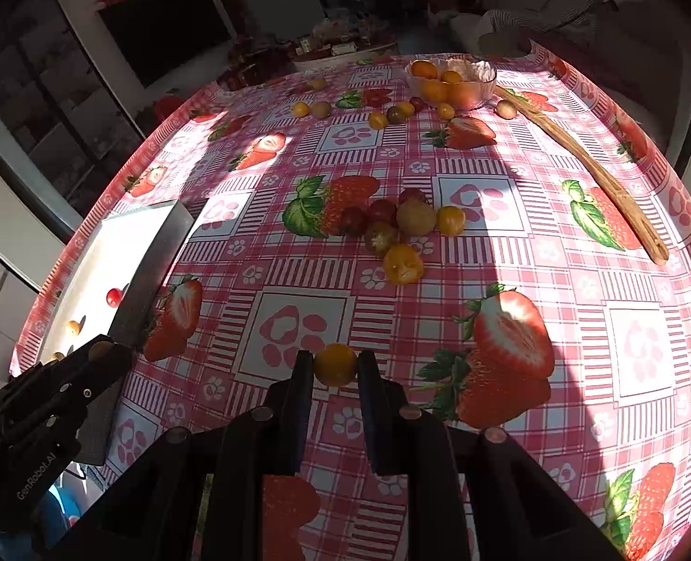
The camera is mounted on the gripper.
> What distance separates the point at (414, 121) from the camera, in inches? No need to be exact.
12in.
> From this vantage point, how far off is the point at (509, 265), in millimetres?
168mm.
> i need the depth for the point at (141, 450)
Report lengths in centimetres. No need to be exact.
15cm.
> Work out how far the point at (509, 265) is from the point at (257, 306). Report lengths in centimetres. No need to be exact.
18cm.
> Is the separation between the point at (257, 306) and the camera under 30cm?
Yes.
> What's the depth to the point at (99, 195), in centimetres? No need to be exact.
130cm.
